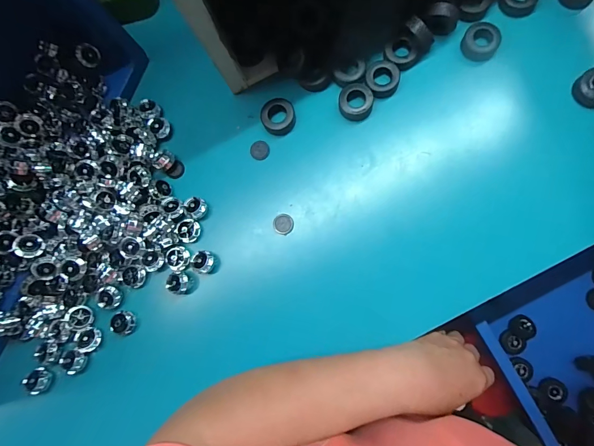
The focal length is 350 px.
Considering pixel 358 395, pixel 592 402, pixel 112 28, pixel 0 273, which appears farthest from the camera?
pixel 592 402

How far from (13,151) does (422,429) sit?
515mm

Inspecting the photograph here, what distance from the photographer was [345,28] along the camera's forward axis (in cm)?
36.6

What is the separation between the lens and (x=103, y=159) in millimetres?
380

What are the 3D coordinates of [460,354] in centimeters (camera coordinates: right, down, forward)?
(15.9, 12.7, 33.0)

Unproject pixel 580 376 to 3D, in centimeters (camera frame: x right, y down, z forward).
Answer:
(46.7, 25.3, 55.3)

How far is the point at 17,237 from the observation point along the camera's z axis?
40.1 centimetres

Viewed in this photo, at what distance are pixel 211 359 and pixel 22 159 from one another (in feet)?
1.26

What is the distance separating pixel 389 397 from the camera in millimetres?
300

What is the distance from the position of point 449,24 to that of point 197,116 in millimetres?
296

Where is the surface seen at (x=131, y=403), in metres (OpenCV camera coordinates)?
(-0.237, 0.261, 0.508)

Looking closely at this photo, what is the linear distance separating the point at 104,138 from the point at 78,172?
0.05 m

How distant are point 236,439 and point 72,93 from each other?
409 mm

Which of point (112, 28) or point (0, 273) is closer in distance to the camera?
point (112, 28)

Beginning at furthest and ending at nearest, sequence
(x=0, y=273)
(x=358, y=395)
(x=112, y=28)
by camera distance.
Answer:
(x=0, y=273) → (x=112, y=28) → (x=358, y=395)

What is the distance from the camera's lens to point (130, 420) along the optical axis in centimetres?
51.1

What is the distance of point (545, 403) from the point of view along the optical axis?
0.54 m

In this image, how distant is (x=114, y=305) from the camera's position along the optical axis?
0.39 m

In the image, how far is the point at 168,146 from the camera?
16.09 inches

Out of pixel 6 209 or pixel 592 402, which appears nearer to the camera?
pixel 6 209

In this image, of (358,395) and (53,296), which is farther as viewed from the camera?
(53,296)

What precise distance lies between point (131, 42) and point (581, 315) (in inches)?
31.23

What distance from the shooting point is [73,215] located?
0.40 meters
